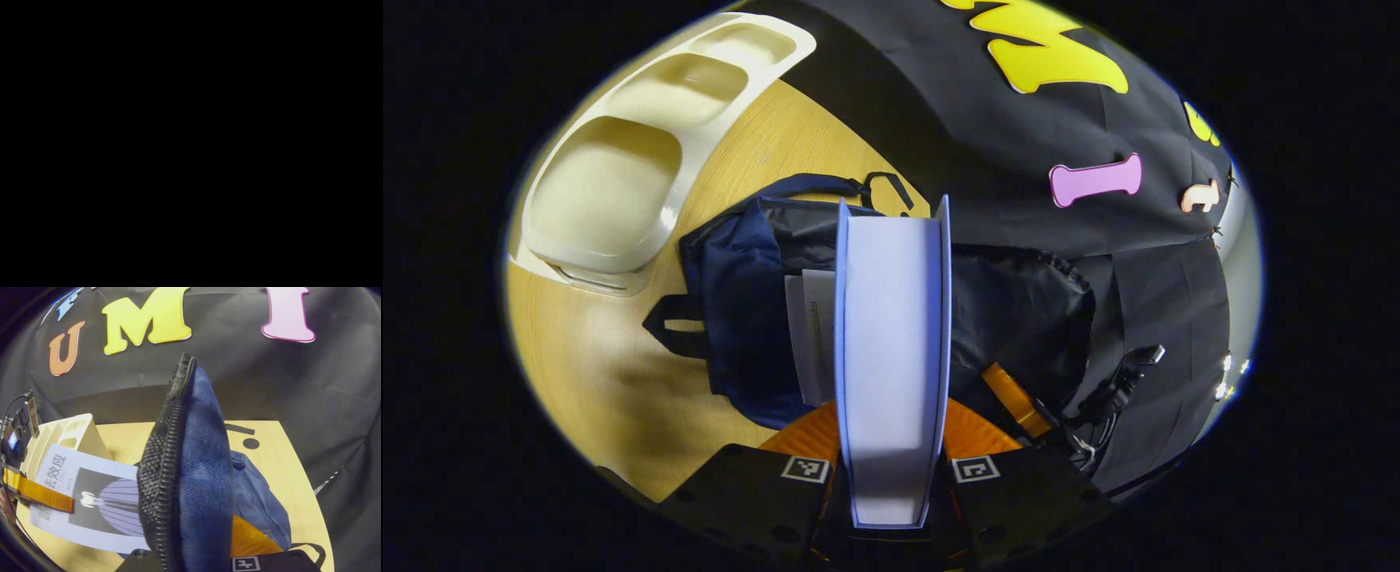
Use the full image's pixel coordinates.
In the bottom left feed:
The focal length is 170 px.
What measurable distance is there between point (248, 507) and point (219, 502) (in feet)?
0.952

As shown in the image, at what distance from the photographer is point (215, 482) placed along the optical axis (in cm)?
6.5

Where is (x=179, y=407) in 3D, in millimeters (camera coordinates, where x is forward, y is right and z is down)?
(77, -5, -12)

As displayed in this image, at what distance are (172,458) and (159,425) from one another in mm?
19

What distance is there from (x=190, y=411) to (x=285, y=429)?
2.145ft

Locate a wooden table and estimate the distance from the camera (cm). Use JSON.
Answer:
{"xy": [295, 474], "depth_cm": 38.9}

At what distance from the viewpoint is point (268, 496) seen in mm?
302

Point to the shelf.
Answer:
(67, 432)

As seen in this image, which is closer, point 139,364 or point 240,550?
point 240,550

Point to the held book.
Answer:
[98,500]

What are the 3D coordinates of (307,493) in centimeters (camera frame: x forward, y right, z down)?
(32.9, 30.2, 18.0)

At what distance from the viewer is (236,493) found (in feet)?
1.080

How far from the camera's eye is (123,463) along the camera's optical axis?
53.2 centimetres

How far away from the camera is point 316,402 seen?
501 mm

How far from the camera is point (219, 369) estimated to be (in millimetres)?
530

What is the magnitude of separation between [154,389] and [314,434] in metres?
0.684

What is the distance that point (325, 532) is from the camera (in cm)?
21.4

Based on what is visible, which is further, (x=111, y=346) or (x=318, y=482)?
(x=318, y=482)

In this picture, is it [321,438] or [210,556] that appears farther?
[321,438]

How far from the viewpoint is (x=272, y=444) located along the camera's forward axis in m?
0.512
